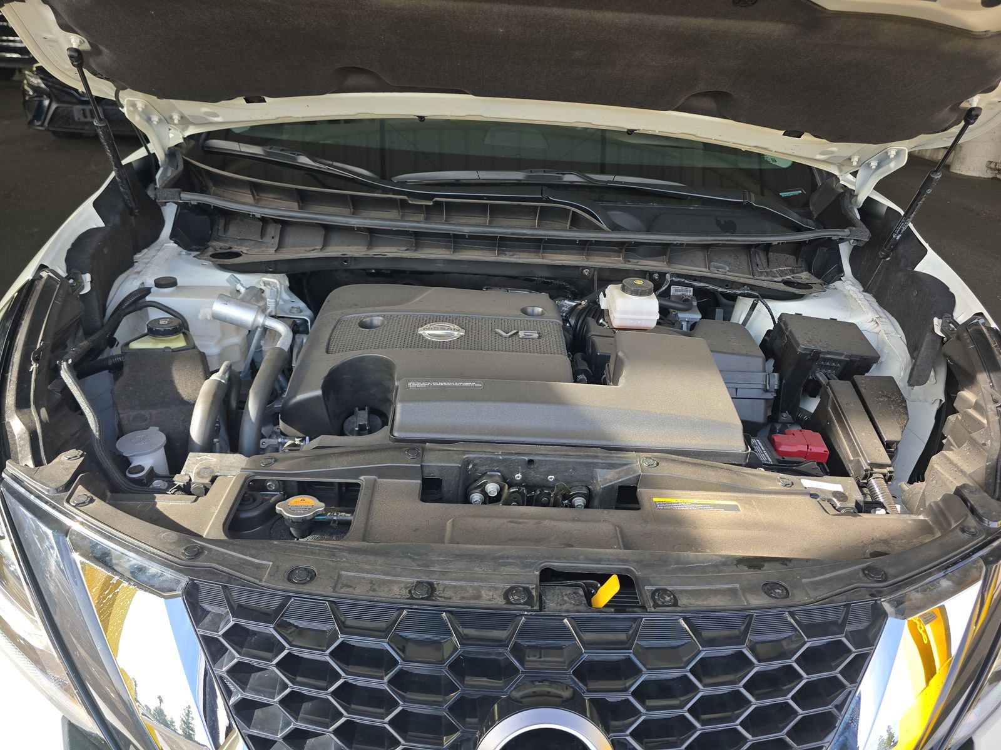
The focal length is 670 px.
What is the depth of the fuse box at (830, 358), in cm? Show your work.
Edges: (769, 355), (879, 355)
Actual size ~ 19.0 cm
Size in the image = 879 - 769 = 110 px
Distance = focal length * actual size / size in the image = 670 * 19.0 / 110 = 115.7 cm
